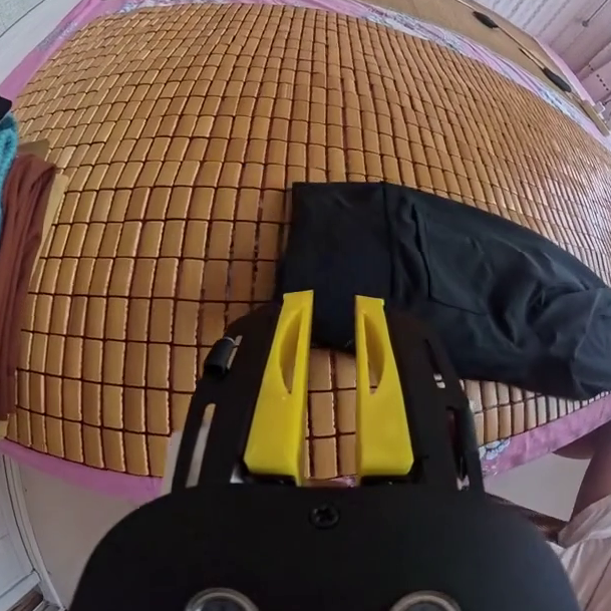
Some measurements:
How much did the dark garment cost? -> The photo can't show what the garment cost.
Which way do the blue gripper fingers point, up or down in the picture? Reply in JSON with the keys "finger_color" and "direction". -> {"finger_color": "yellow, not blue", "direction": "up"}
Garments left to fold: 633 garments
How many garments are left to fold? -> There are 633 garments left to fold.
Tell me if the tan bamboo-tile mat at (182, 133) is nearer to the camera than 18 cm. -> Nope
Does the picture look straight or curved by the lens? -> Curved, like a wide-angle lens
